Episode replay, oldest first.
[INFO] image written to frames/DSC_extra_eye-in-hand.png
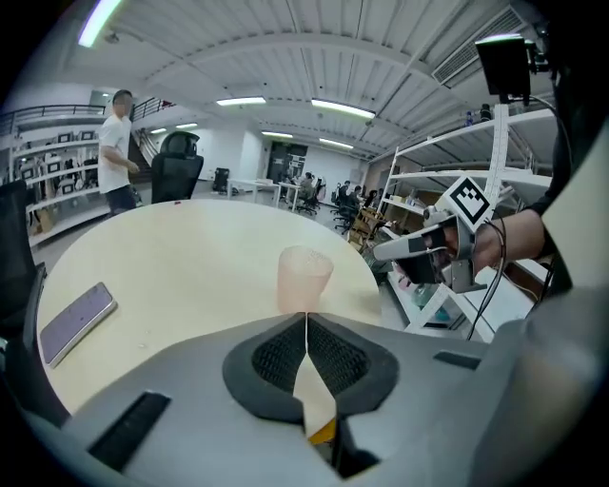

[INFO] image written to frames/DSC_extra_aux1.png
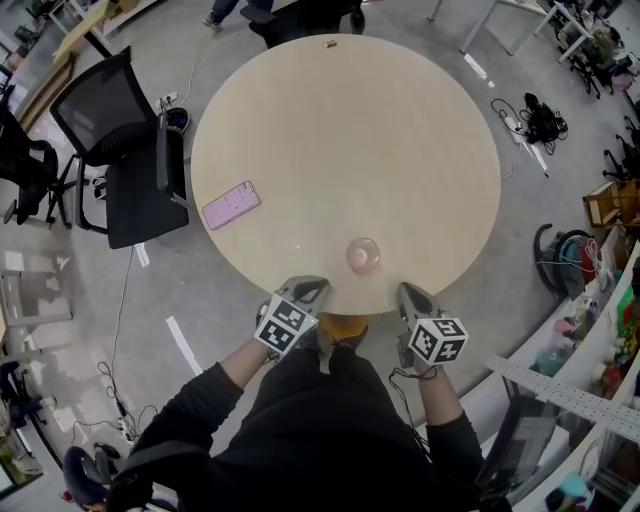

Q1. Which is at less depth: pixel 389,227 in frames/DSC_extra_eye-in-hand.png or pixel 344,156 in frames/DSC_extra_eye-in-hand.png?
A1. pixel 389,227 in frames/DSC_extra_eye-in-hand.png

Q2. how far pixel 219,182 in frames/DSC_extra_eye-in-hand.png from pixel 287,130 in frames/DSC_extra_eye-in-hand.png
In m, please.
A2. 3.16m

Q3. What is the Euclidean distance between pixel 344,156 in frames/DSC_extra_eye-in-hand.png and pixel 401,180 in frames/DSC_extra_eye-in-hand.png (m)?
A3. 3.61m

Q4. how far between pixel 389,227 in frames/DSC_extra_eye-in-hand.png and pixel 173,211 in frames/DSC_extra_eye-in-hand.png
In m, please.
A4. 2.47m

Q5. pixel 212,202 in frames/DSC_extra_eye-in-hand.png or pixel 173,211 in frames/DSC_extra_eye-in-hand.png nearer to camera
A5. pixel 173,211 in frames/DSC_extra_eye-in-hand.png

